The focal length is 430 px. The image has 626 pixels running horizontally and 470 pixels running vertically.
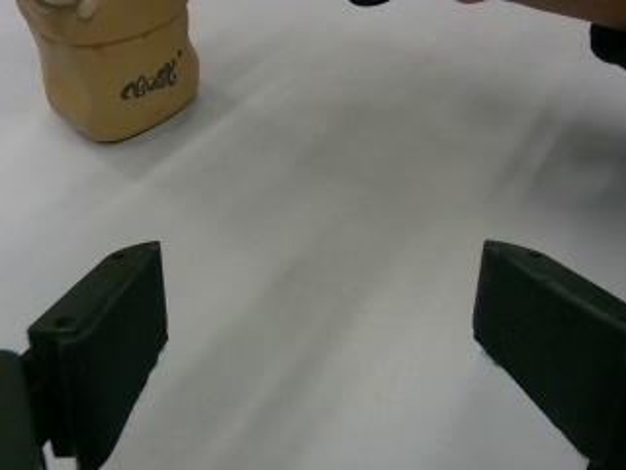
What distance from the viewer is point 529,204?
245mm

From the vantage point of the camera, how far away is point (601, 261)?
0.755ft

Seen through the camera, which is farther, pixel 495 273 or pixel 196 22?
pixel 196 22

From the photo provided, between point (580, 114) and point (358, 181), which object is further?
point (580, 114)

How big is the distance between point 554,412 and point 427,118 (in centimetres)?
22.0

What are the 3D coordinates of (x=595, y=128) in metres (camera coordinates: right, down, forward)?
(0.183, -0.070, 0.286)

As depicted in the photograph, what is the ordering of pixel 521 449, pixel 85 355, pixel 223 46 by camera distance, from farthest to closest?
pixel 223 46, pixel 521 449, pixel 85 355

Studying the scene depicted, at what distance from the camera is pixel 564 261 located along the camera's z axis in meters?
0.227

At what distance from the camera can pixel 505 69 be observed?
1.012 feet

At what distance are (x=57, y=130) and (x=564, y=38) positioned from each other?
0.366 m

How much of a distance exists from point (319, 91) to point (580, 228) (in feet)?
0.560

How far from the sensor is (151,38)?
19.7 centimetres

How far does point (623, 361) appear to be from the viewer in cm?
6.7

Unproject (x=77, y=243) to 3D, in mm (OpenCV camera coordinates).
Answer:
(-113, 4, 196)

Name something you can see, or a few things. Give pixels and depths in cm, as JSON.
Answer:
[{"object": "holder", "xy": [112, 63], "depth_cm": 19.3}]

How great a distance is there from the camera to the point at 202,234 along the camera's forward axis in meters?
0.208

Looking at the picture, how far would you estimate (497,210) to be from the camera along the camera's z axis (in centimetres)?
23.9

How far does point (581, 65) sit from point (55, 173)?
361 mm
